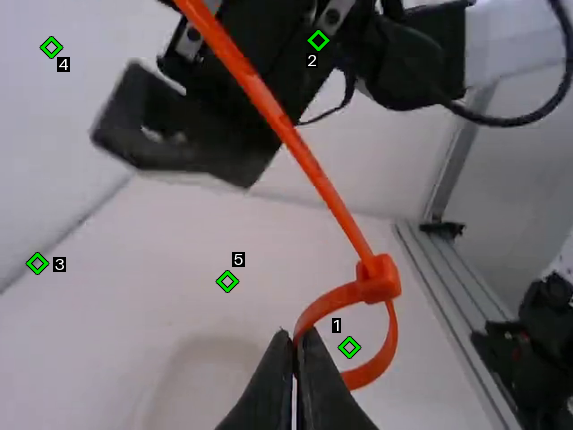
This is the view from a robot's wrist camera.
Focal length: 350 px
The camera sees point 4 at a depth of 52.9 cm.
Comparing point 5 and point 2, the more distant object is point 5.
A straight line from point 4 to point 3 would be 33.5 cm long.
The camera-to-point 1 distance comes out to 50.9 cm.
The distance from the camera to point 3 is 54.7 cm.
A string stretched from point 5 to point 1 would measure 22.7 cm.
